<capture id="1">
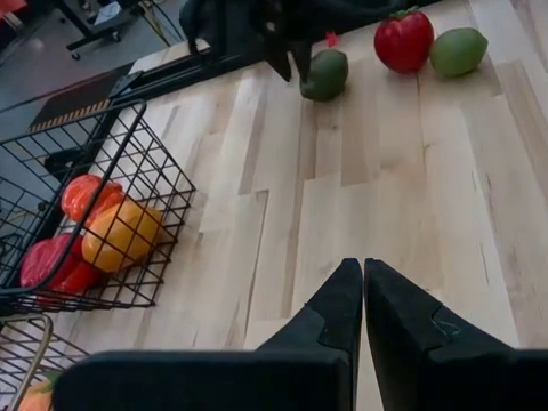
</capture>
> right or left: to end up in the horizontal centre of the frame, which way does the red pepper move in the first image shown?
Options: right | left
right
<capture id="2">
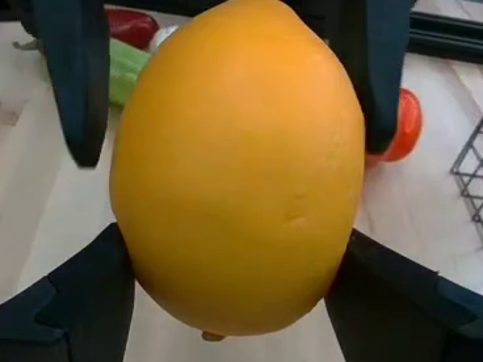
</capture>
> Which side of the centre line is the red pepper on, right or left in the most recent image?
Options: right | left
left
